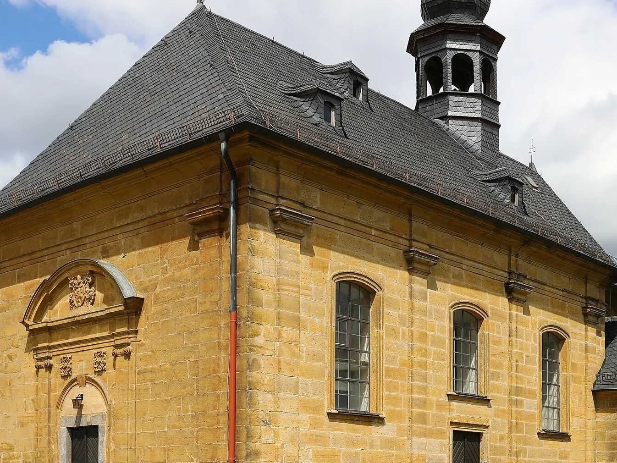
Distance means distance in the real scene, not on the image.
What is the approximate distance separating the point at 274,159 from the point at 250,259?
1.90m

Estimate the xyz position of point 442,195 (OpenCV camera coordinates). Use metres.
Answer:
(2.88, -0.78, 20.43)

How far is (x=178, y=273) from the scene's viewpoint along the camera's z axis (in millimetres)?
17318

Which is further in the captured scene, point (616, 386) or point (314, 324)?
point (616, 386)

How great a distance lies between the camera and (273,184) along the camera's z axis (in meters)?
16.8

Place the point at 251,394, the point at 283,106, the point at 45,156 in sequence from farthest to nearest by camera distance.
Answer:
1. the point at 45,156
2. the point at 283,106
3. the point at 251,394

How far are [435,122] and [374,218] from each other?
11.0m

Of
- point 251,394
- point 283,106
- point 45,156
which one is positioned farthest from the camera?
point 45,156

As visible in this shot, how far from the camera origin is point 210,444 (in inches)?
633

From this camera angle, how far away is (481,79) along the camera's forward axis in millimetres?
30189

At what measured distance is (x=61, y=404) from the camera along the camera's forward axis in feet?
63.6

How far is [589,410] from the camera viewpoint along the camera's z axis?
2595 cm

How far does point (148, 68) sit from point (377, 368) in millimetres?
8812

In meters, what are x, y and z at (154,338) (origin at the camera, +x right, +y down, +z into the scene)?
(-2.80, 1.93, 17.56)

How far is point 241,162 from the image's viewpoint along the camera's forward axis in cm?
1653

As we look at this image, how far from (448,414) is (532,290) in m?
5.13

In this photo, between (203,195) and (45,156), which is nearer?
(203,195)

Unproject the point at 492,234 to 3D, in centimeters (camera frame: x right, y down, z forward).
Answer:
(434, 6, 2238)

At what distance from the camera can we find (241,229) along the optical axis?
16336 millimetres

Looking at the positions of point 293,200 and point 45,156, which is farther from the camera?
point 45,156

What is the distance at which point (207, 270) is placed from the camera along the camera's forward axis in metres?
16.7

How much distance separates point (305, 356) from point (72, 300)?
5236 millimetres

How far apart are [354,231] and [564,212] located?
1324cm
